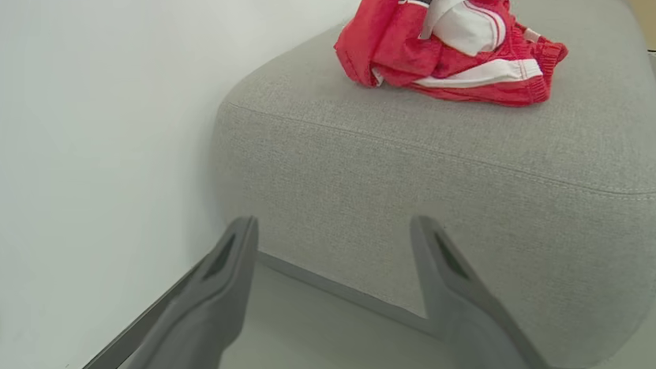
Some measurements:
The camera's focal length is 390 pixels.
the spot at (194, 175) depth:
58.6 cm.
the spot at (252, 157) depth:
48.4 cm.
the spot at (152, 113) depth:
49.0 cm.
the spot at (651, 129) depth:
35.6 cm.
